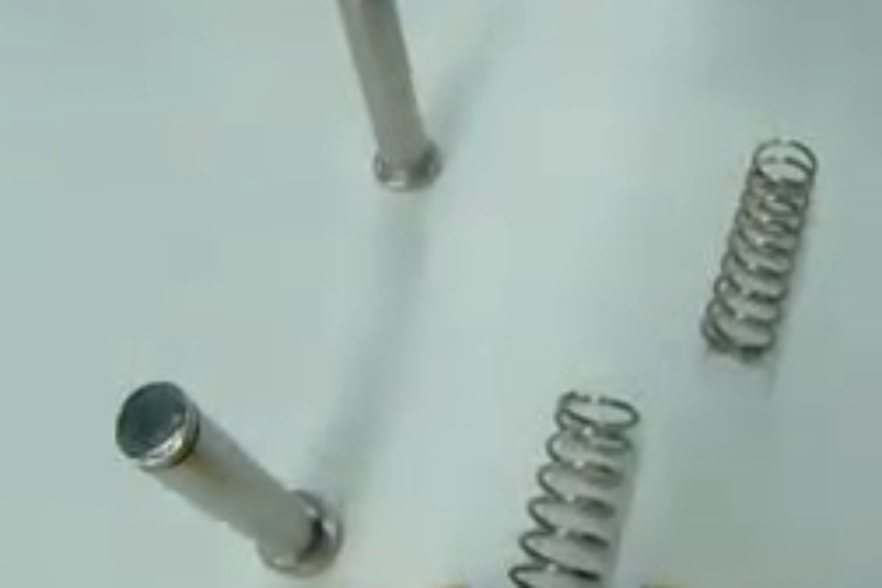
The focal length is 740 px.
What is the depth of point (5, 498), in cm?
13.6
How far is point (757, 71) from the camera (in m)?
0.199
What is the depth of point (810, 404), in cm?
14.4
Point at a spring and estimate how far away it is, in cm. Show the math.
Position in the image: (565, 561)
Opposite edges: (529, 522), (613, 547)
Size in pixels = sqrt((613 - 529)^2 + (547 - 522)^2) = 88 px
Real size: about 1.6 cm
Distance = focal length * real size / size in pixels = 740 * 1.6 / 88 = 13.5 cm
